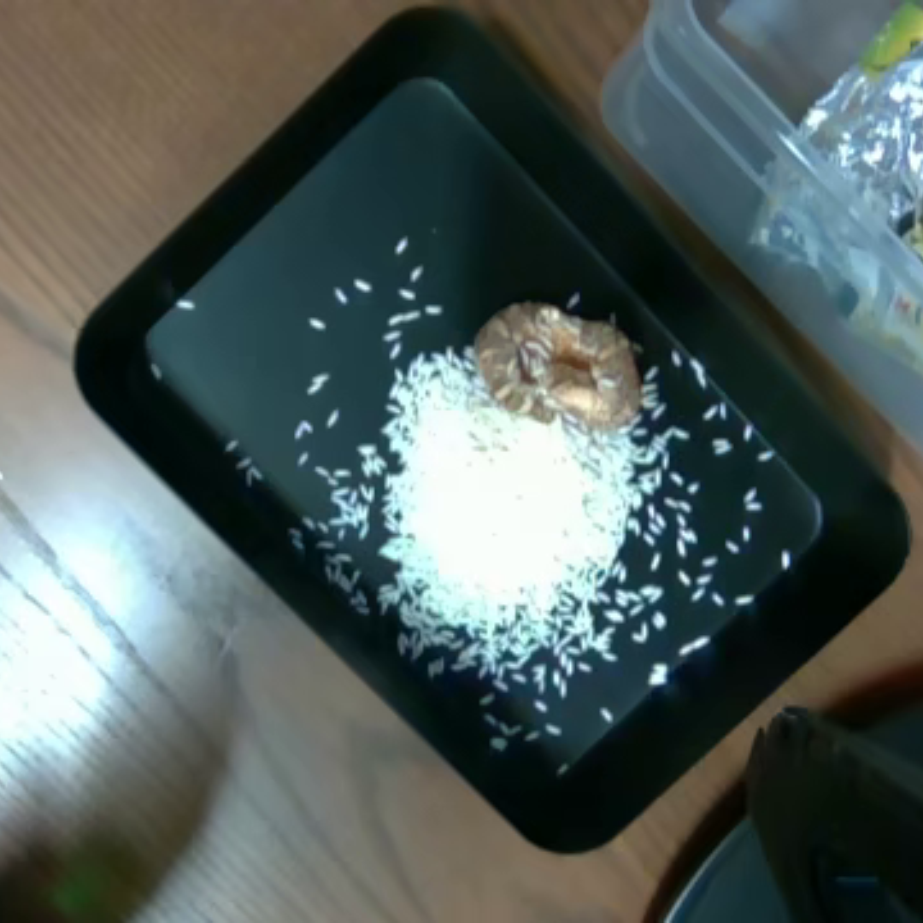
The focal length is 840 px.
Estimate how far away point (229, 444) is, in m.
0.328
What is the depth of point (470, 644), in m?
0.340
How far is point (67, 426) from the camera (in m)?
0.329
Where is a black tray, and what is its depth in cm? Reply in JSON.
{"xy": [426, 152], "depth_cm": 31.8}
